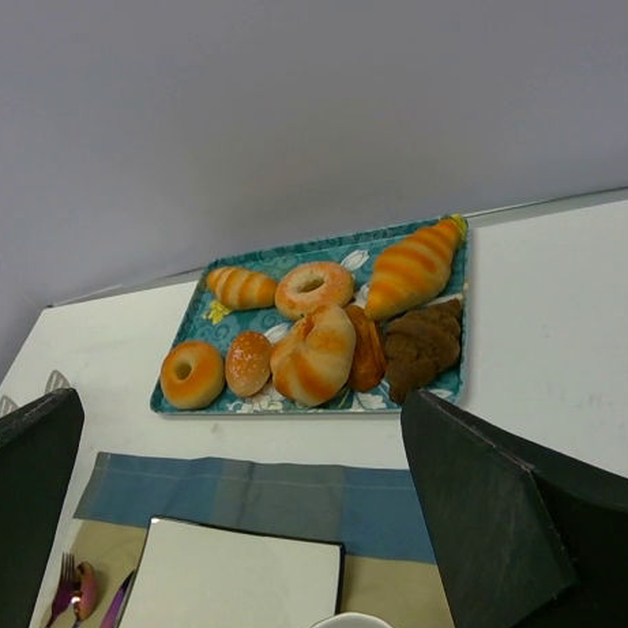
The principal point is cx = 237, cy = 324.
Measured from the camera, what are the coordinates of the bread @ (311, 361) along x right, y down, z forward? Please use millimeters. Answer: (72, 36, 526)
